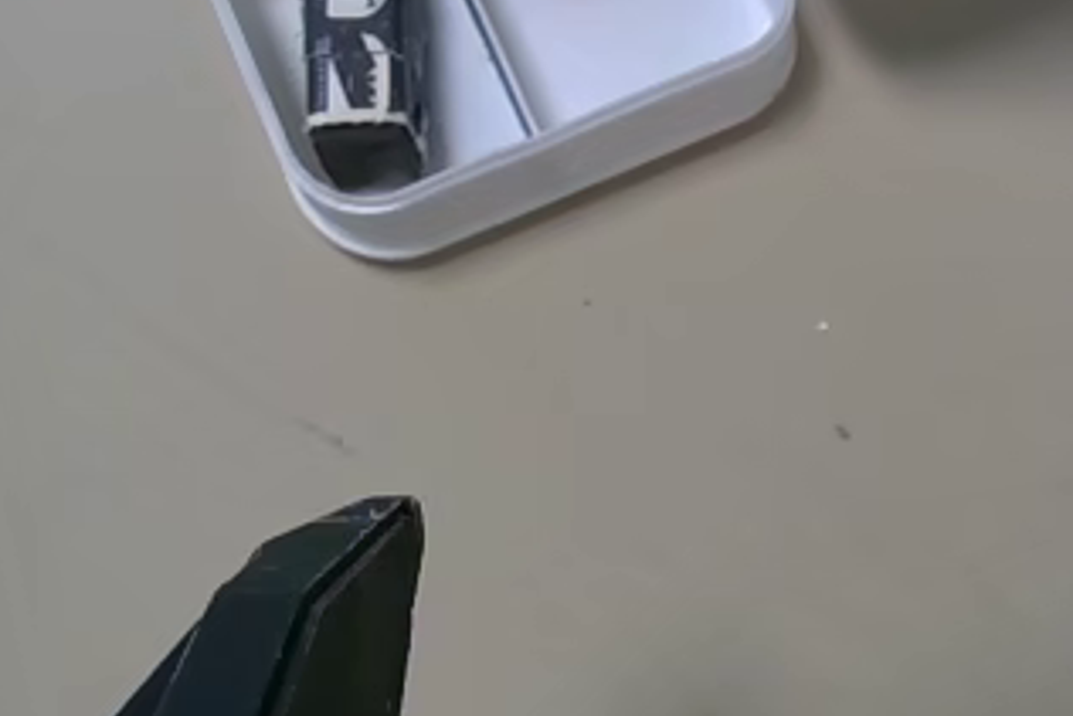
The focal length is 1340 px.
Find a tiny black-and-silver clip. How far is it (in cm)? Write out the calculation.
Position in the image: (358, 49)
Edge pixels: (302, 51), (411, 46)
Size in the image = √((411 - 302)² + (51 - 46)²) = 109 px
Physical size ≈ 1.7 cm
Distance from the camera = focal length × physical size / size in the image = 1340 × 1.7 / 109 = 20.9 cm
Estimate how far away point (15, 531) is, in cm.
20.1
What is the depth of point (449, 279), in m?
0.213
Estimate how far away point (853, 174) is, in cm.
21.9
